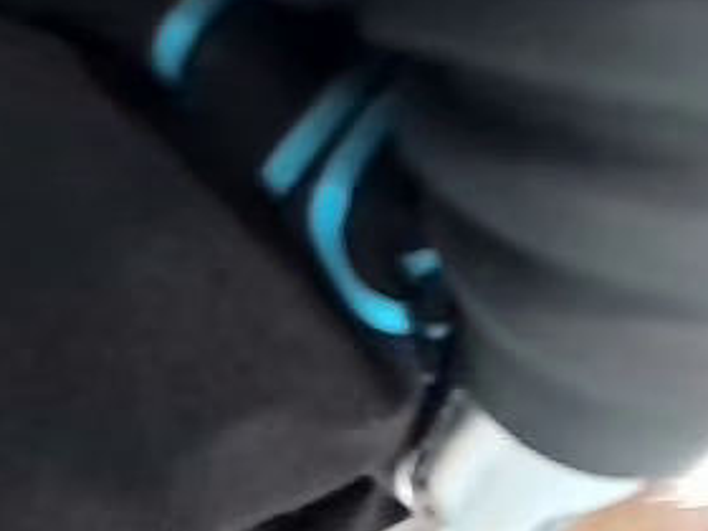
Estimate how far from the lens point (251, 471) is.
~81 millimetres

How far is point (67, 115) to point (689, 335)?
~60 millimetres

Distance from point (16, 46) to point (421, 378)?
~53 millimetres

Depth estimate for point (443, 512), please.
~102 millimetres

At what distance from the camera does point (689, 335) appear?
~73 millimetres

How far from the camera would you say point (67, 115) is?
~72 millimetres

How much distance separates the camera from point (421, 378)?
~85 millimetres

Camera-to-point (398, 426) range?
~86 millimetres

